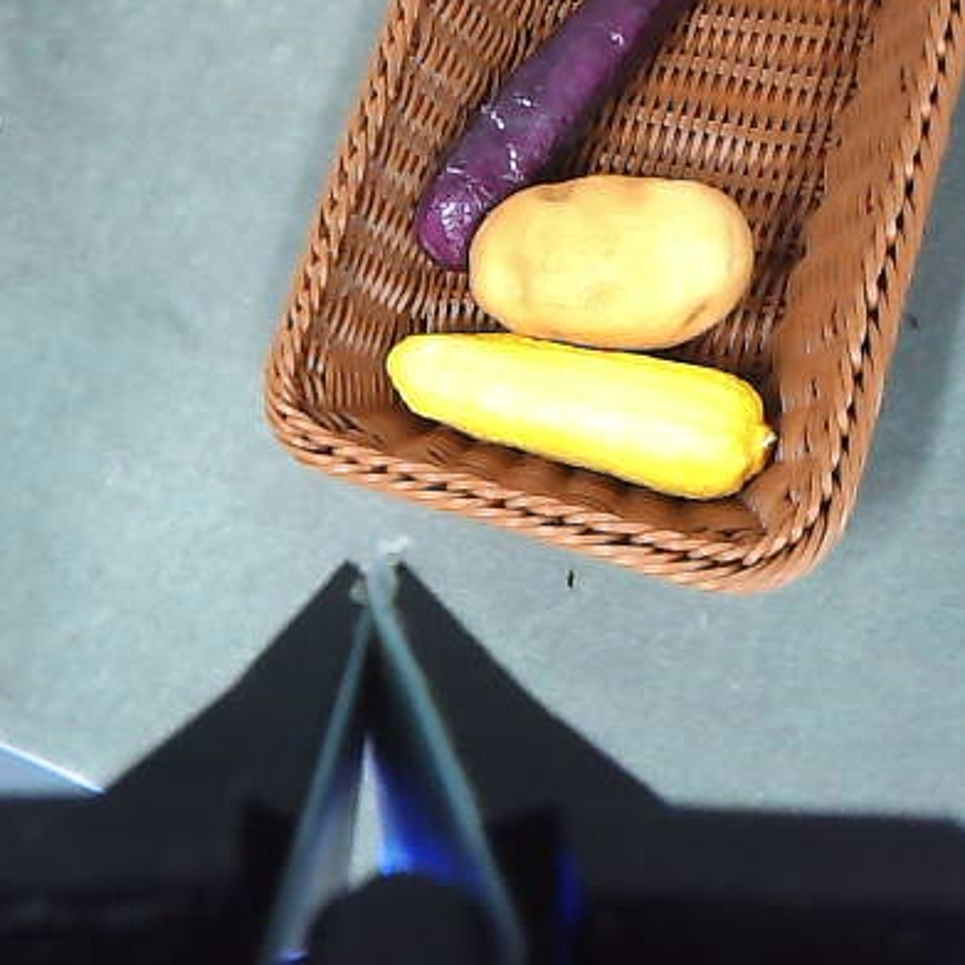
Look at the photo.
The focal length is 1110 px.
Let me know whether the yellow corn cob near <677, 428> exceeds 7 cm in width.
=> No
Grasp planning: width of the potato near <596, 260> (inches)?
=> Roughly 2.2 in
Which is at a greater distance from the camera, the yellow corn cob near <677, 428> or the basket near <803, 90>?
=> The basket
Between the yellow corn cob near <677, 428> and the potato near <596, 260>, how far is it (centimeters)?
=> Roughly 5.9 cm
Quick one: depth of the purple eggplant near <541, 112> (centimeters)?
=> Roughly 39.2 cm
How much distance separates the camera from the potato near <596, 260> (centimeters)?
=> Roughly 35.5 cm
